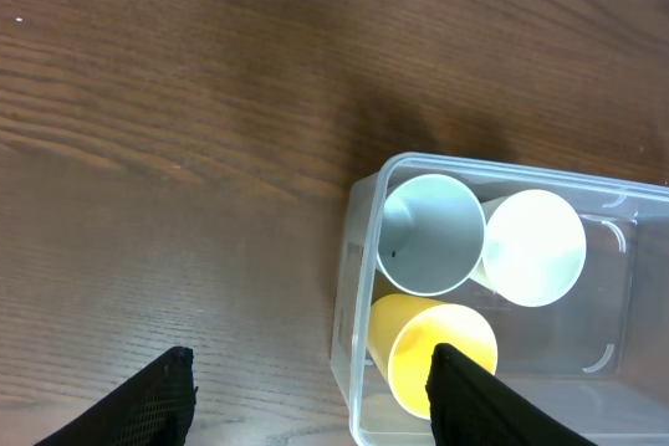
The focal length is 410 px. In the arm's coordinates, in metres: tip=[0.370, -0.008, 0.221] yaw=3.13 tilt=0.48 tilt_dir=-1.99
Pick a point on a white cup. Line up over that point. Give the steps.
White cup: pixel (433, 218)
Spot straight below the gripper: (243, 259)
Offset right in the picture ≈ 0.142 m
Offset up in the picture ≈ 0.035 m
Picture right, in the arm's axes = (cos(yaw), sin(yaw)) = (cos(3.13), sin(3.13)) = (-1.000, 0.012)
Picture up, in the arm's axes = (-sin(yaw), cos(yaw)) = (-0.012, -1.000)
Move = offset right × picture right + offset up × picture up = 0.142 × (-1.000, 0.012) + 0.035 × (-0.012, -1.000) = (-0.142, -0.033) m
Target = tip + move = (0.370, -0.008) + (-0.142, -0.033) = (0.228, -0.041) m
Length of the move = √((-0.142)² + (-0.033)²) = 0.146 m
Lined up to begin with (within 0.02 m)? 0.146 ≥ 0.02, so no
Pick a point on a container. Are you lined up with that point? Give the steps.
Container: pixel (599, 348)
Spot straight below the gripper: (243, 259)
Offset right in the picture ≈ 0.345 m
Offset up in the picture ≈ -0.093 m
Picture right, in the arm's axes = (cos(yaw), sin(yaw)) = (cos(3.13), sin(3.13)) = (-1.000, 0.012)
Picture up, in the arm's axes = (-sin(yaw), cos(yaw)) = (-0.012, -1.000)
Move = offset right × picture right + offset up × picture up = 0.345 × (-1.000, 0.012) + (-0.093) × (-0.012, -1.000) = (-0.344, 0.097) m
Target = tip + move = (0.370, -0.008) + (-0.344, 0.097) = (0.026, 0.089) m
Length of the move = √((-0.344)² + 0.097²) = 0.357 m
Lined up (within 0.02 m)? 0.357 ≥ 0.02, so no
